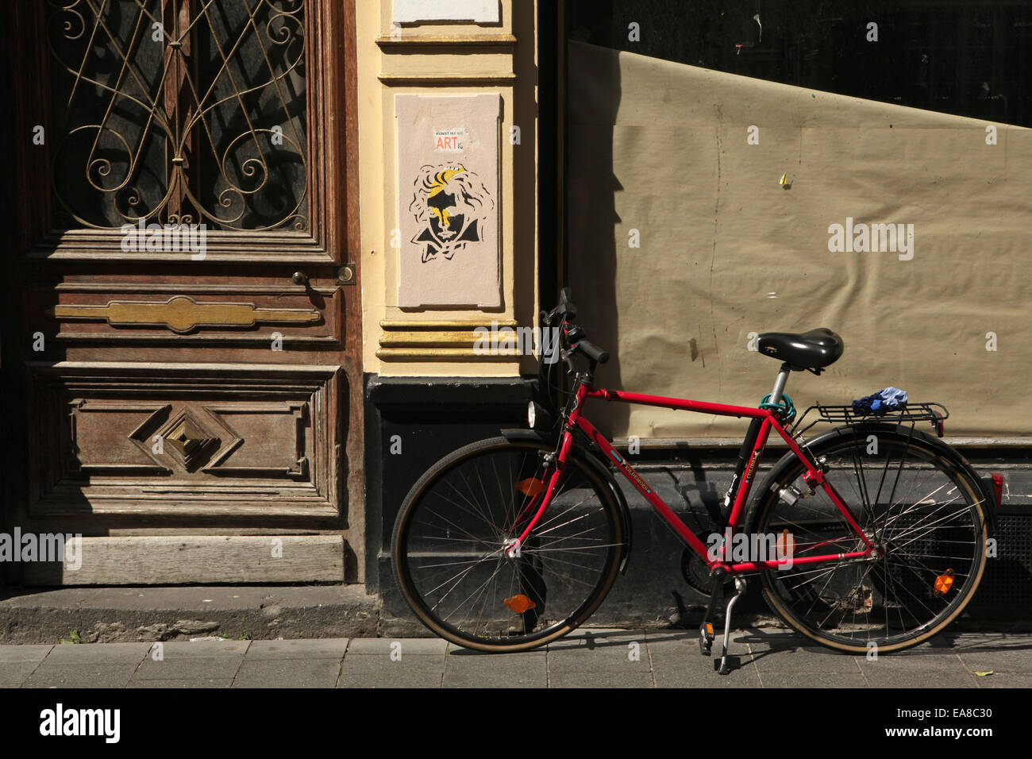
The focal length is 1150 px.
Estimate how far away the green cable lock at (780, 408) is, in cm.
438.3
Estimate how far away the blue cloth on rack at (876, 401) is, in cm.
434.8
